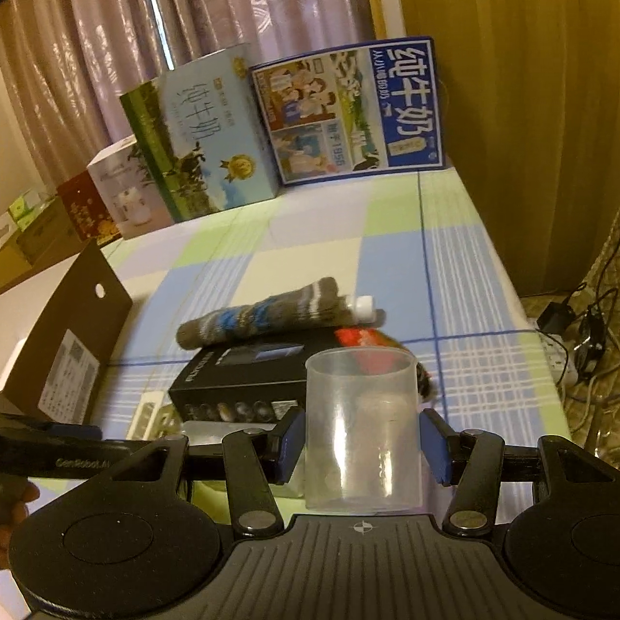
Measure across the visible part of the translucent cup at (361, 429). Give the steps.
True size ~ 3.9 cm
Edges: (306, 431), (417, 429)
Size in pixels = sqrt((417 - 306)**2 + (431 - 429)**2) = 111 px
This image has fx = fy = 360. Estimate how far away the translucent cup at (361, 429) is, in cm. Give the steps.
Distance = focal length * true size / size in pixels = 360 * 3.9 / 111 = 12.6 cm
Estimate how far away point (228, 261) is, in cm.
45.9
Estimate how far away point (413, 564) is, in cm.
4.7
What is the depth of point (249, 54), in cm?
42.5
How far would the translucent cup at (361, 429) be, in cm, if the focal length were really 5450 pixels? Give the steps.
Distance = focal length * true size / size in pixels = 5450 * 3.9 / 111 = 191.5 cm
